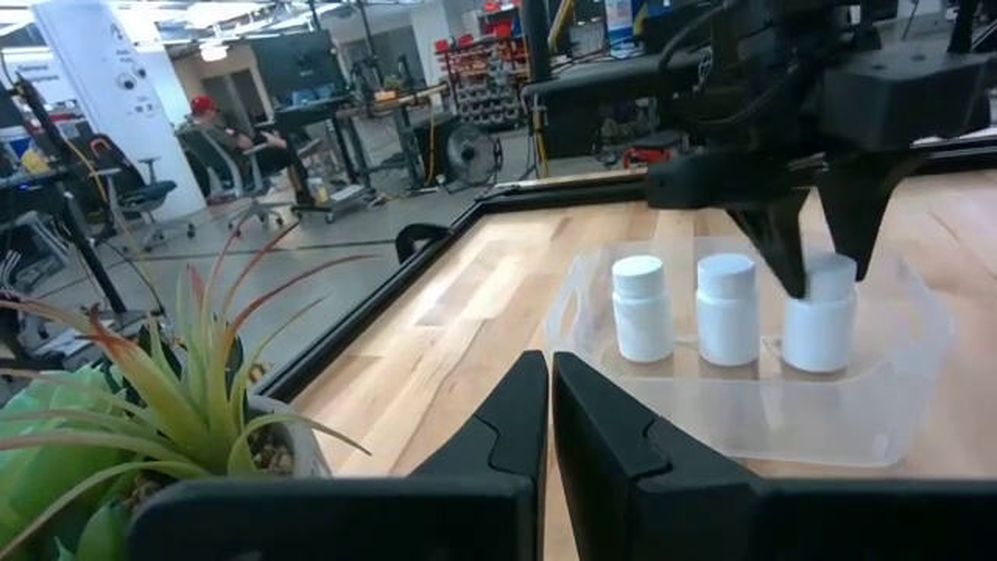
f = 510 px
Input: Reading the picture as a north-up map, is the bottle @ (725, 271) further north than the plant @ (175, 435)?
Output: yes
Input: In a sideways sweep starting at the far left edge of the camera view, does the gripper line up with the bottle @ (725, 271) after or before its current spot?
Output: after
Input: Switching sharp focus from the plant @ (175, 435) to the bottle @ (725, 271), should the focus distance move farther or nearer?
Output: farther
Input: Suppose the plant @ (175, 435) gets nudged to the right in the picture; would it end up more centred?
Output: yes
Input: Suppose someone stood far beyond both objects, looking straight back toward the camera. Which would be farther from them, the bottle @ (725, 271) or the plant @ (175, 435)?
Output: the plant
